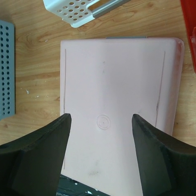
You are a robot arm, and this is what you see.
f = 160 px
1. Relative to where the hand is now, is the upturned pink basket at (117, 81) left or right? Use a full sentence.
In this image, the upturned pink basket at (117, 81) sits on the gripper's right.
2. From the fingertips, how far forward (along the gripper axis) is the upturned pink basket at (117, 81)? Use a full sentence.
For the fingertips to be even with the upturned pink basket at (117, 81), the arm must advance 9.2cm.
